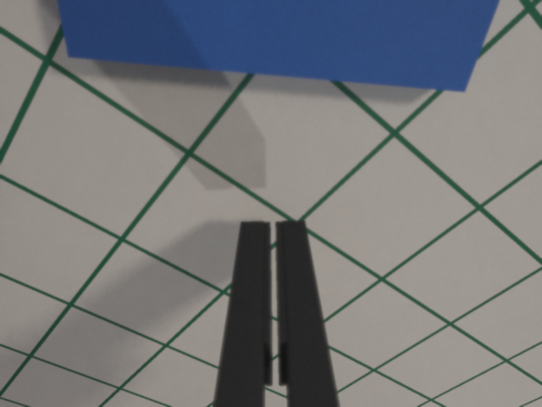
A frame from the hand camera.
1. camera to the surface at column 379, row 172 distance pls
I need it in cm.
Maybe 9.2 cm.
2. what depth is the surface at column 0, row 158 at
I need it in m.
I'd say 0.088 m.
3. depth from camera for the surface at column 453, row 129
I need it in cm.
It's roughly 8.6 cm from the lens.
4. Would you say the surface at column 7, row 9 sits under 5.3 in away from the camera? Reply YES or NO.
YES.
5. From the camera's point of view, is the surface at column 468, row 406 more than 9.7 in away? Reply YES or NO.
NO.
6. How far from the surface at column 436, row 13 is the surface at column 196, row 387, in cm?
It comes to 13.5 cm.
